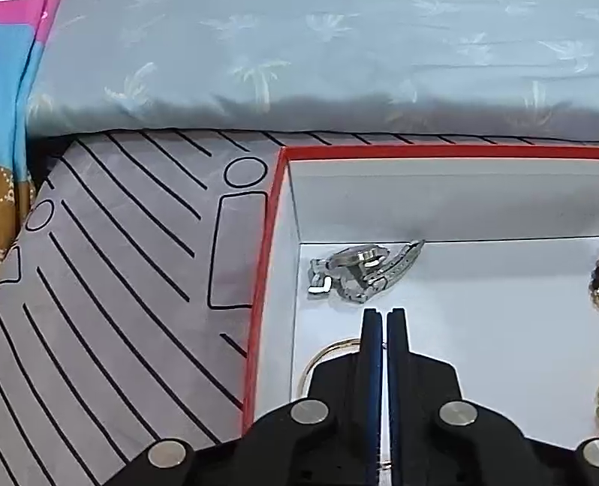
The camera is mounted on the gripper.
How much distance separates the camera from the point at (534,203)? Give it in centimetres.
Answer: 20.8 cm
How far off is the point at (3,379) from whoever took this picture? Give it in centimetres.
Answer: 19.9 cm
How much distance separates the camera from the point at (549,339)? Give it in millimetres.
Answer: 193 mm
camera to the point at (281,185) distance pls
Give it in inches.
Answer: 7.4 in
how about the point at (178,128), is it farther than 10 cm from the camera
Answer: Yes
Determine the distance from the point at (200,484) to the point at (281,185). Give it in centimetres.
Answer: 13.3 cm
